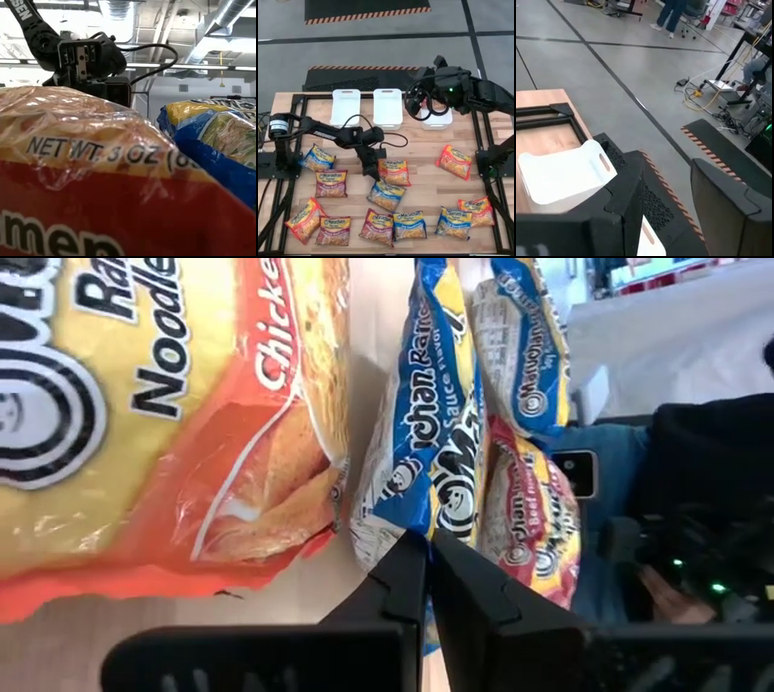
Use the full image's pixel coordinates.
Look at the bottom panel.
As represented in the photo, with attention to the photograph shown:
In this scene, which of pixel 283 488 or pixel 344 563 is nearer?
pixel 283 488

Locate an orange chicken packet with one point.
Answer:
(158, 415)

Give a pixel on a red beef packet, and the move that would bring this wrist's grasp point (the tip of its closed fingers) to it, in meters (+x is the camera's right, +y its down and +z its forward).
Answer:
(531,519), offset (0.071, 0.004, 0.115)

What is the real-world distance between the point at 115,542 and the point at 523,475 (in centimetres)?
20.7

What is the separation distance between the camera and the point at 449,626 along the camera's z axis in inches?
3.27

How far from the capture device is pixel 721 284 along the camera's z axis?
132.7cm

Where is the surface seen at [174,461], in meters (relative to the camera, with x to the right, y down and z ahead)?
(-0.043, -0.003, 0.077)

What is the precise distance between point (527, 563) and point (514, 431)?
3.15 inches

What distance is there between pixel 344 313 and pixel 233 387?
60 millimetres

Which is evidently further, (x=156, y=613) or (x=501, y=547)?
(x=501, y=547)

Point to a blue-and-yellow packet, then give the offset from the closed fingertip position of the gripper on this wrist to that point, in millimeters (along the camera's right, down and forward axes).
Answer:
(416,439), offset (-2, -31, 14)

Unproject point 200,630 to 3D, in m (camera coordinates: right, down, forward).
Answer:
(-0.017, 0.014, 0.035)

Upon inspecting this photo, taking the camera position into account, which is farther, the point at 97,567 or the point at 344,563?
the point at 344,563

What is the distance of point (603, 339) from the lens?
5.241 feet

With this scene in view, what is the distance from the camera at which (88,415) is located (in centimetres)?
6.5

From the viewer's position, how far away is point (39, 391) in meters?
0.060

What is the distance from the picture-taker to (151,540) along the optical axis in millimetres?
76

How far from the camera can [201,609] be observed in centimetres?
11.1

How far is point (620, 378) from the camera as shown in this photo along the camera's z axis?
149.4 centimetres

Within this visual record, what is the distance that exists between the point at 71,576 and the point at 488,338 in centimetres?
25.9
